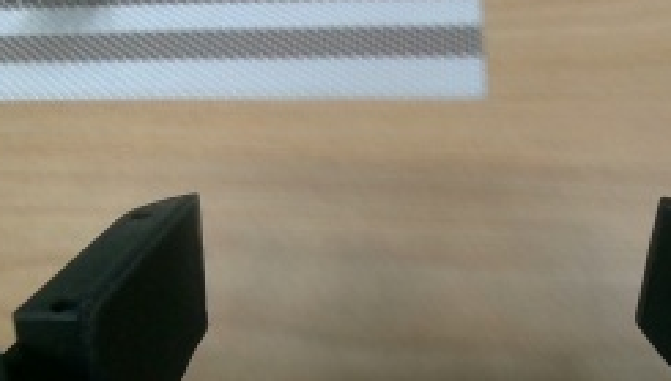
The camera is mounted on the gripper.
Prompt: Tell me the distance between the point at (283, 31) and the point at (47, 341). I need it in centimeters.
Response: About 12.9 cm

Prompt: Tell me the distance between the point at (477, 83) and the point at (642, 204). I need it in centimeters.
Response: About 5.1 cm

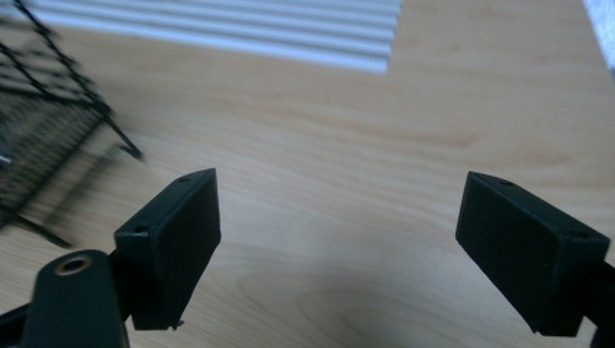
Prompt: Tell me the distance between the point at (329, 29) and the point at (345, 260). I need it in centimeters.
Response: About 20.9 cm

Prompt: Tell me the distance between the point at (263, 16) and the point at (226, 19). I need it in centimeters.
Response: About 3.4 cm

